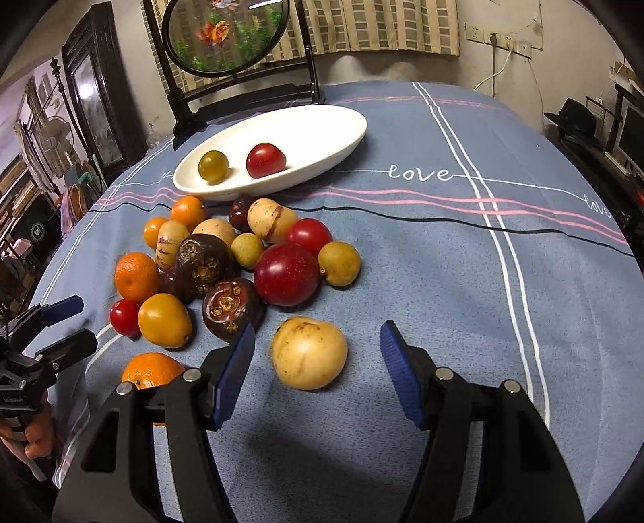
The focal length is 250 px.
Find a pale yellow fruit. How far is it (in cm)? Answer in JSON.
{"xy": [309, 352], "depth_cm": 10.2}
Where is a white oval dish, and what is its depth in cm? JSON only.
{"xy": [322, 121], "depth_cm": 32.5}
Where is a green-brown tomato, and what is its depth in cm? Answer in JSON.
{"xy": [212, 165], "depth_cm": 25.5}
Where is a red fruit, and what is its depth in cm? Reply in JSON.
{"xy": [266, 160], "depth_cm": 21.9}
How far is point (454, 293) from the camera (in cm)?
13.6
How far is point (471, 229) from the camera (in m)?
0.164
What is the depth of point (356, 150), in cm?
27.4
